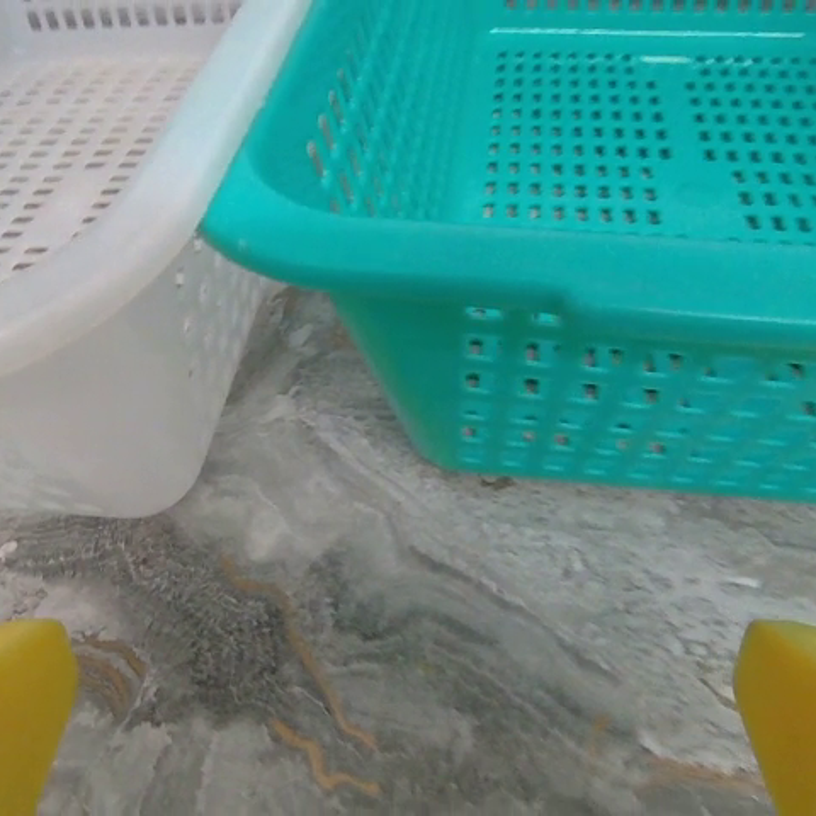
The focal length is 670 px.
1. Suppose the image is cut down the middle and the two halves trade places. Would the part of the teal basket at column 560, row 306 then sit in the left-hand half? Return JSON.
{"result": "yes"}
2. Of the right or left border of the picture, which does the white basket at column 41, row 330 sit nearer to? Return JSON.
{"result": "left"}
